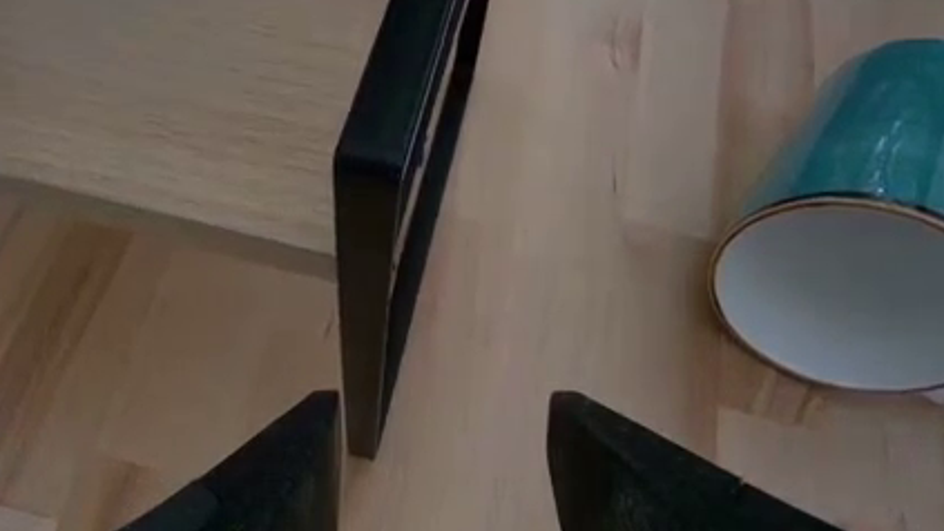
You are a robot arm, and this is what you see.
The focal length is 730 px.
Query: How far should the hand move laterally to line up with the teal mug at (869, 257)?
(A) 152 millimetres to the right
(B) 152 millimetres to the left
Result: A
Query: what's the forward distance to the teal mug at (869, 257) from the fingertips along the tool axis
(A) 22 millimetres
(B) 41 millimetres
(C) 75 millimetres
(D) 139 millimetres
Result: D
